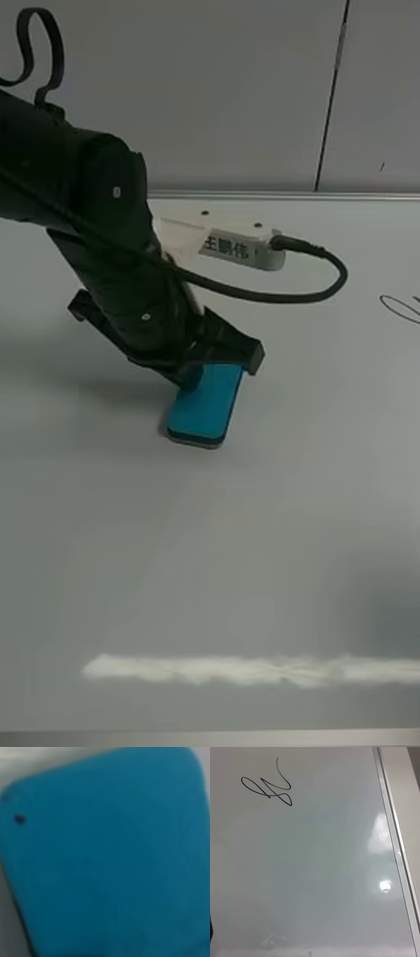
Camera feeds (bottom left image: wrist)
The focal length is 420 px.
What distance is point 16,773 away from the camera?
124mm

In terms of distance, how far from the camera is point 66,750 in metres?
0.13

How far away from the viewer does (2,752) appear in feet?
0.41

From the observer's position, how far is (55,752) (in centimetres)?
12.7

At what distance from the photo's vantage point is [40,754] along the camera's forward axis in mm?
126

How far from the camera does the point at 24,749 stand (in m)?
0.12

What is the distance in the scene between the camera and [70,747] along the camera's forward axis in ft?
0.42
